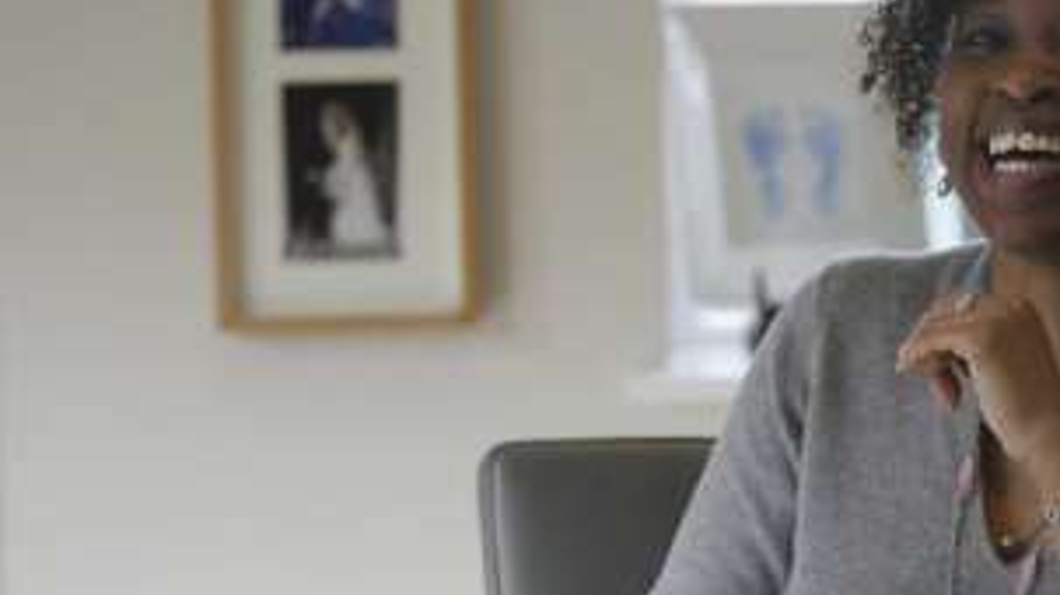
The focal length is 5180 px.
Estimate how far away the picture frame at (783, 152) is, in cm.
455.9
